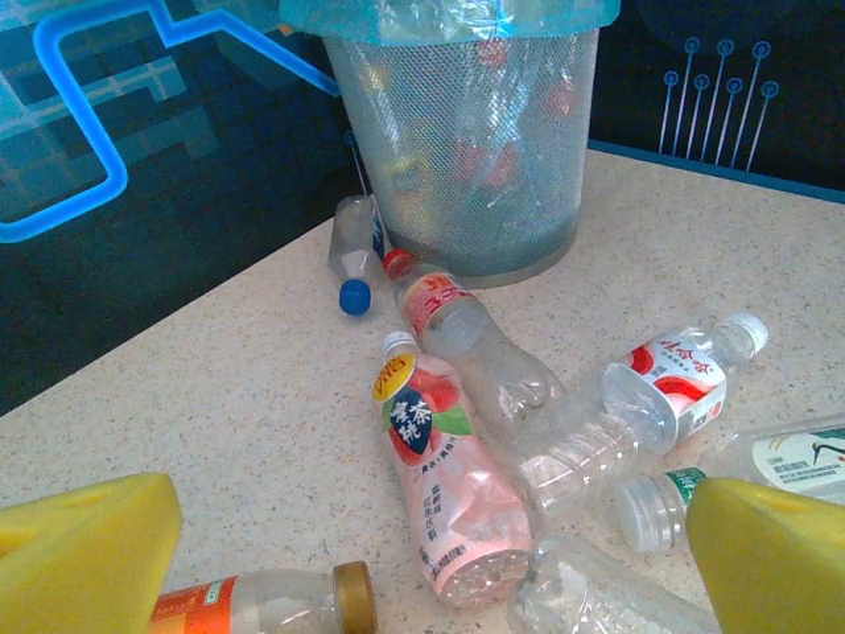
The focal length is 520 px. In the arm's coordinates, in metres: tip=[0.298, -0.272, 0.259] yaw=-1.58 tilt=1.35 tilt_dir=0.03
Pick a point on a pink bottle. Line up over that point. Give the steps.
Pink bottle: at (442, 476)
Going straight down, the gripper lands: below the picture
Error right in the picture ≈ -0.019 m
Error up in the picture ≈ 0.125 m
Picture right, in the arm's axes = (cos(yaw), sin(yaw)) = (cos(-1.58), sin(-1.58)) = (-0.009, -1.000)
Picture up, in the arm's axes = (-sin(yaw), cos(yaw)) = (1.000, -0.009)
Move = error right × picture right + error up × picture up = -0.019 × (-0.009, -1.000) + 0.125 × (1.000, -0.009) = (0.125, 0.018) m
Goal = tip + move = (0.298, -0.272) + (0.125, 0.018) = (0.423, -0.254) m
Distance to move = √(0.125² + 0.018²) = 0.126 m
Lined up before the move (within 0.02 m)? 0.126 ≥ 0.02, so no
